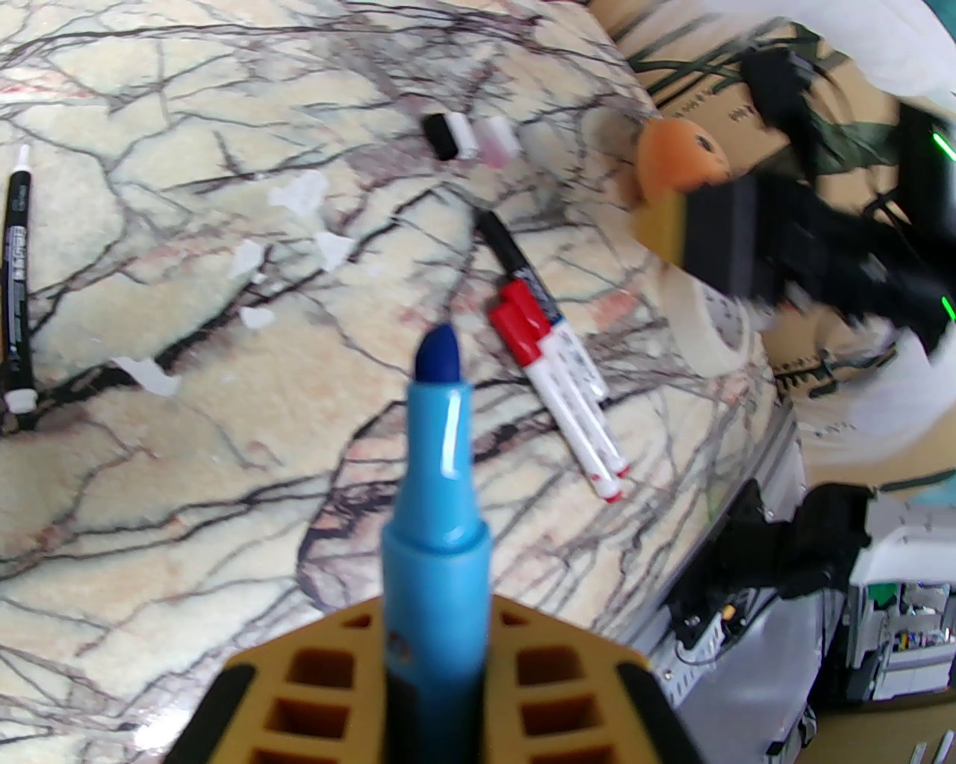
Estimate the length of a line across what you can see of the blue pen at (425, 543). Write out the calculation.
True span ≈ 1.2 cm
Edges: (382, 543), (490, 543)
Span in pixels = 490 - 382 = 108 px
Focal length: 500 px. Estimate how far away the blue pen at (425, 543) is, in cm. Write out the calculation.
Distance = focal length × true span / span in pixels = 500 × 1.2 / 108 = 5.6 cm
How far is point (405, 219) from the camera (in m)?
0.274
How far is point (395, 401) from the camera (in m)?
0.245
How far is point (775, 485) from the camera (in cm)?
47.6
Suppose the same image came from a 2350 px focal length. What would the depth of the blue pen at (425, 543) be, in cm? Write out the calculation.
Distance = focal length × true span / span in pixels = 2350 × 1.2 / 108 = 26.1 cm
